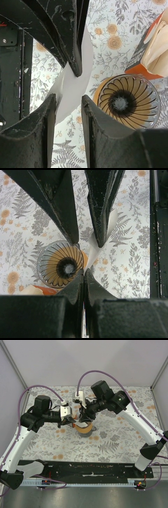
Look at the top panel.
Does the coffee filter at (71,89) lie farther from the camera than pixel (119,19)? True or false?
false

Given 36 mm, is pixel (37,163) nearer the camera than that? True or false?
false

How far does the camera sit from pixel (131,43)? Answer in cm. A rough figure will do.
48 cm

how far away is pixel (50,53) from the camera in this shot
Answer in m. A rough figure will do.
0.48 m

